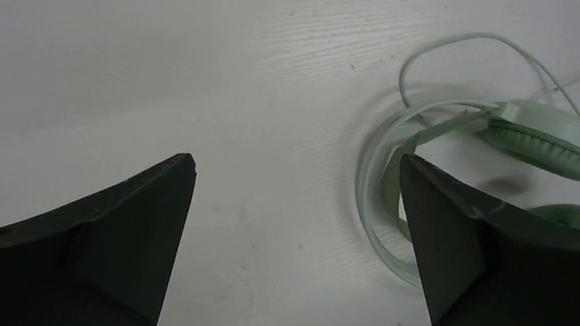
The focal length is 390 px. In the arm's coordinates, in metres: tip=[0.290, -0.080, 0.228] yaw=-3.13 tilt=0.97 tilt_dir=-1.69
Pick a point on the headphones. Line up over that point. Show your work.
Headphones: at (548, 138)
Going straight down, the gripper lands at: (270, 152)
Offset right in the image ≈ 0.232 m
Offset up in the image ≈ 0.009 m
Image right, in the arm's axes = (cos(yaw), sin(yaw)) = (cos(-3.13), sin(-3.13)) = (-1.000, -0.012)
Image up, in the arm's axes = (-sin(yaw), cos(yaw)) = (0.012, -1.000)
Move = offset right × image right + offset up × image up = 0.232 × (-1.000, -0.012) + 0.009 × (0.012, -1.000) = (-0.232, -0.012) m
New position = tip + move = (0.290, -0.080) + (-0.232, -0.012) = (0.058, -0.092) m
Distance to move = √((-0.232)² + (-0.012)²) = 0.232 m
Lined up before the move (within 0.02 m)? 0.232 ≥ 0.02, so no
